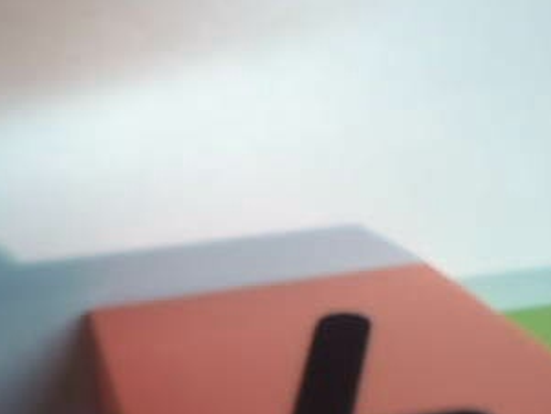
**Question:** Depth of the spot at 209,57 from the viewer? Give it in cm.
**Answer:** About 10.6 centimetres from the camera.

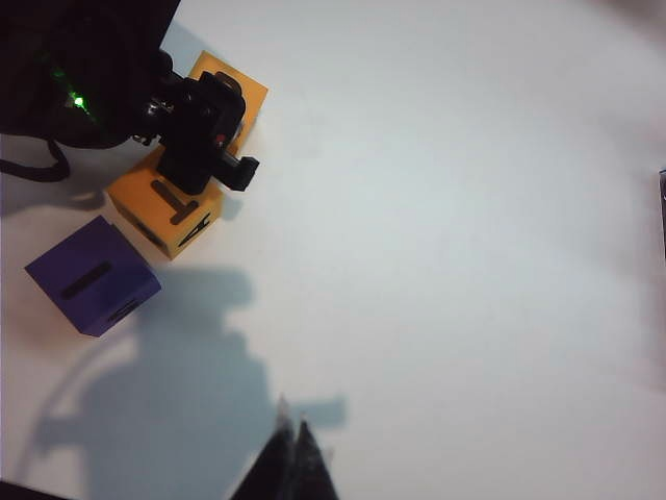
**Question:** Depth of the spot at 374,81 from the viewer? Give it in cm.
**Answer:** About 42.6 centimetres from the camera.

